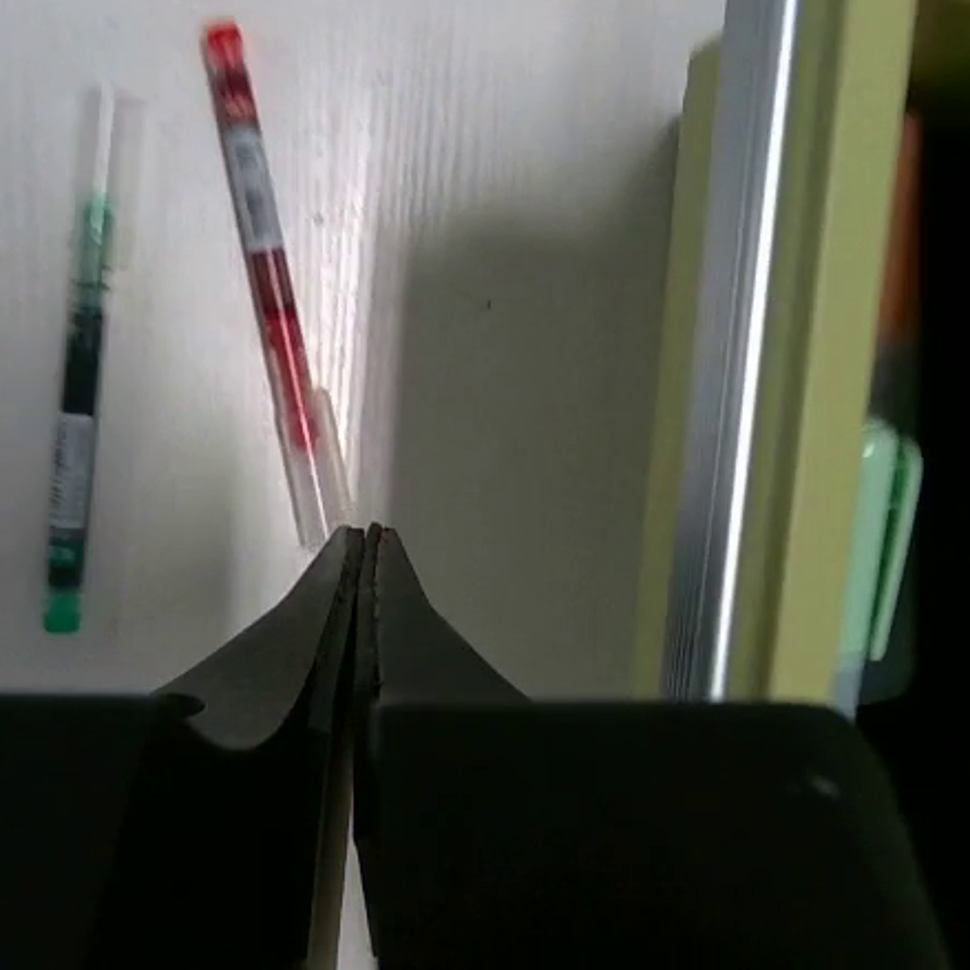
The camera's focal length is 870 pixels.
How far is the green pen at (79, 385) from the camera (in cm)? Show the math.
Actual span ≈ 14.5 cm
Opposite edges: (60, 633), (104, 85)
Apparent span = √((104 − 60)² + (633 − 85)²) = 550 px
Depth = focal length × actual span / apparent span = 870 × 14.5 / 550 = 22.9 cm
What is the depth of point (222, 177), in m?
0.232
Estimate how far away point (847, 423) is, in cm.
11.8
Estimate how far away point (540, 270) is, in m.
0.254
